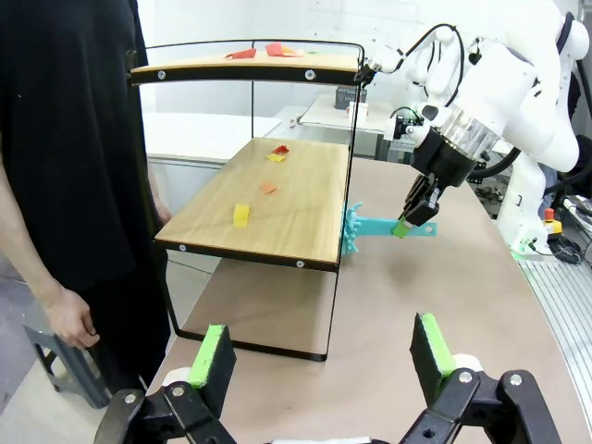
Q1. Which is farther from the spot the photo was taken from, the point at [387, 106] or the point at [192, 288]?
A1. point at [387, 106]

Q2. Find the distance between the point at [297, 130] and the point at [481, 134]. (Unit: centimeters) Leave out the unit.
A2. 173.5

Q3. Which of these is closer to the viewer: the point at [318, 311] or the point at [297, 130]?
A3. point at [318, 311]

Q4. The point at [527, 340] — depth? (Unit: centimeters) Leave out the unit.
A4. 42.6

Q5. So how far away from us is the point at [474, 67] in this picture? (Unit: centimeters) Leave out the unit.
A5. 40.1

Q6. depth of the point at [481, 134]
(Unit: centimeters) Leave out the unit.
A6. 40.7

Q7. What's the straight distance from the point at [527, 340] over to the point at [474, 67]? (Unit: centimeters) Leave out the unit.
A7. 42.8

